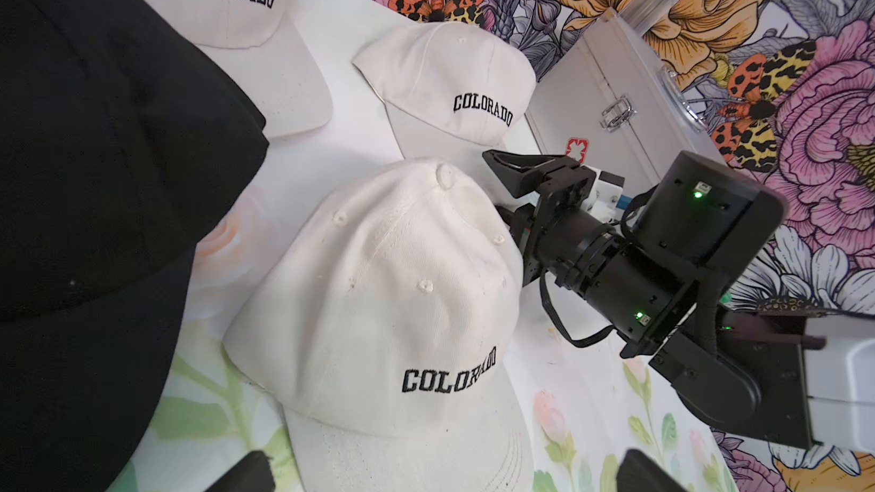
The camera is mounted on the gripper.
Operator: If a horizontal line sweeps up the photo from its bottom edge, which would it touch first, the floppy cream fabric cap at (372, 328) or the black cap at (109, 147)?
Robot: the floppy cream fabric cap
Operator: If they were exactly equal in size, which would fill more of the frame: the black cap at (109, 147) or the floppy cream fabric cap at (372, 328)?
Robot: the black cap
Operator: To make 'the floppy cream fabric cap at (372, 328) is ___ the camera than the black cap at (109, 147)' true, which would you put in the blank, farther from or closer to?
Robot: farther from
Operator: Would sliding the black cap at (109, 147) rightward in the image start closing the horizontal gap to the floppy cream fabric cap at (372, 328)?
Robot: yes
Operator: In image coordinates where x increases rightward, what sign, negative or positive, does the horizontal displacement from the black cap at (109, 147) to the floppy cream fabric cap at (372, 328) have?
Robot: positive
